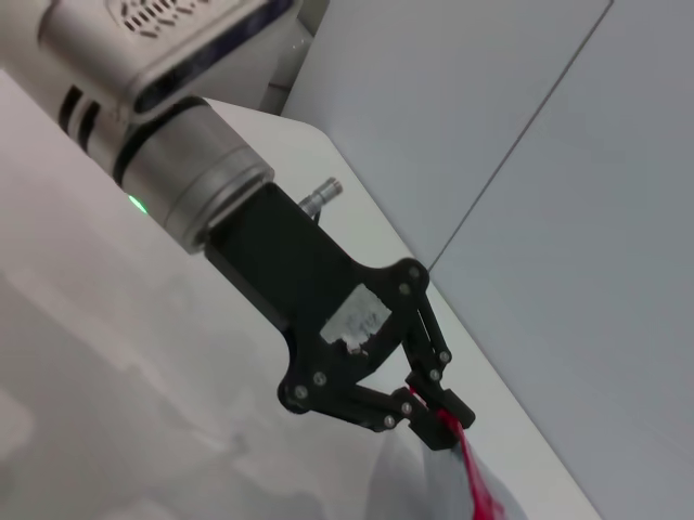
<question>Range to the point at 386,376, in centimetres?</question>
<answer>The depth is 48.6 centimetres.</answer>
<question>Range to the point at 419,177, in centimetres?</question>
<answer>Roughly 70.3 centimetres.</answer>
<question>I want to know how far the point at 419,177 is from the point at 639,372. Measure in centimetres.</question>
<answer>That's roughly 30.7 centimetres.</answer>
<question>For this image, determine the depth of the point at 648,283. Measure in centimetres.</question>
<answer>Close to 49.0 centimetres.</answer>
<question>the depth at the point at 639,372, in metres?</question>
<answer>About 0.494 metres.</answer>
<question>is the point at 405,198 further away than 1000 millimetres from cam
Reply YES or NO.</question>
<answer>NO.</answer>
